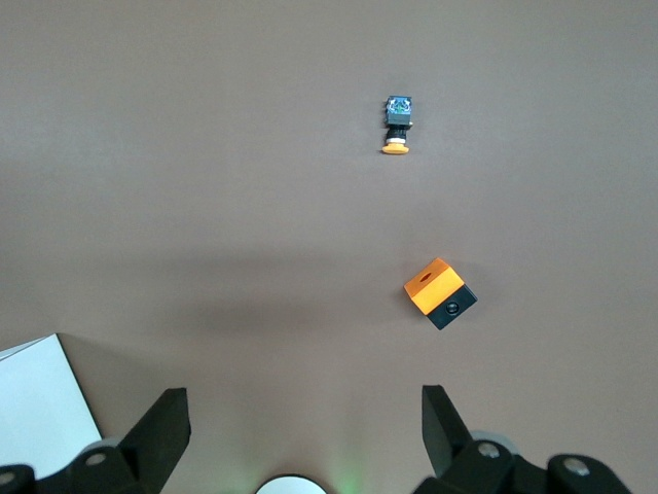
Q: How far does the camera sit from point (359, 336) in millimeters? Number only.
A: 652
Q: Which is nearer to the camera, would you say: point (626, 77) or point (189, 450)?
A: point (626, 77)
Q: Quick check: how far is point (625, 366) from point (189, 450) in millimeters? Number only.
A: 751
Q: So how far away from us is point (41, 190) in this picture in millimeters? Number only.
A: 630
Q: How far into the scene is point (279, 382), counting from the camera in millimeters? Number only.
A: 670
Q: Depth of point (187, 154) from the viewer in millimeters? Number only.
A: 613
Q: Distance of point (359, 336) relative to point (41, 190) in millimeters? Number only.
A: 561
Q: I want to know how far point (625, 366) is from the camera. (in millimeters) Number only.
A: 644
